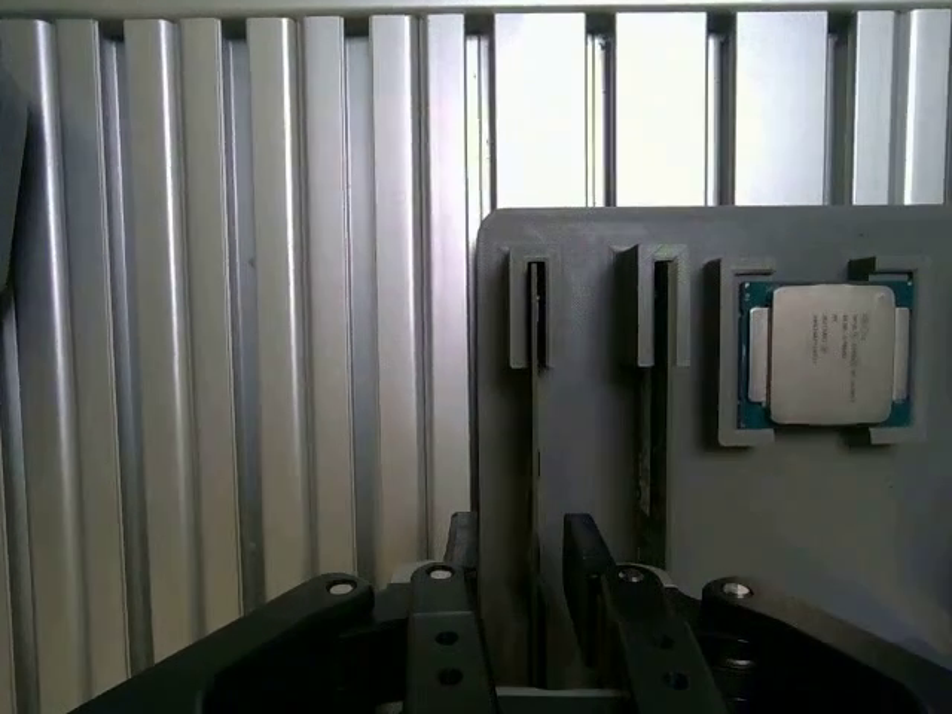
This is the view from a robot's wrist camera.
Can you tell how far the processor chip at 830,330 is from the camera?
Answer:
The camera is 174 millimeters from the processor chip at 830,330.
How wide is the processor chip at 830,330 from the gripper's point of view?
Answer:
Best guess: 37 millimeters.
